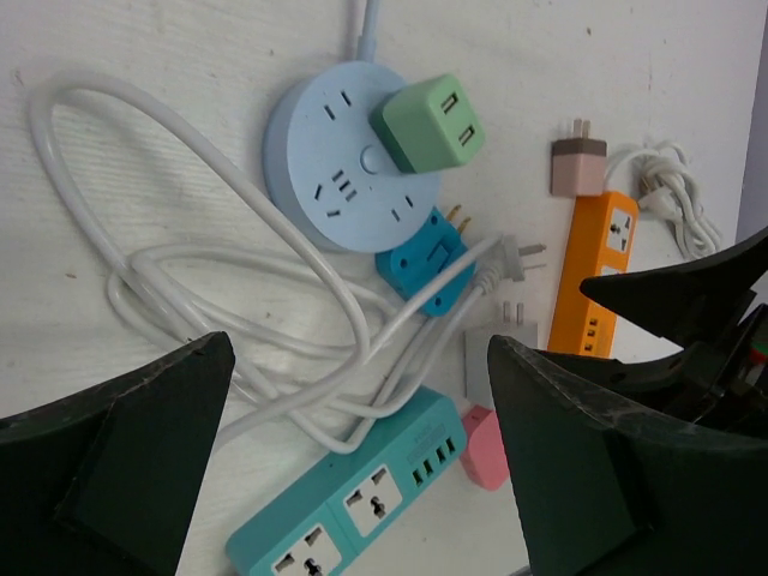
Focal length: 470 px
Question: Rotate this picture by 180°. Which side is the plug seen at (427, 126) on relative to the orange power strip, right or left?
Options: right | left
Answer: right

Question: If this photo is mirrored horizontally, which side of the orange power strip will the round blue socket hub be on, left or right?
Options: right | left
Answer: right

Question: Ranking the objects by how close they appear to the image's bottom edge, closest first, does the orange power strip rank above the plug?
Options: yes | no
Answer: yes

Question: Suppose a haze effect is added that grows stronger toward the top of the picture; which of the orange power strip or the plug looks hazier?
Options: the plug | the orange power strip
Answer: the plug

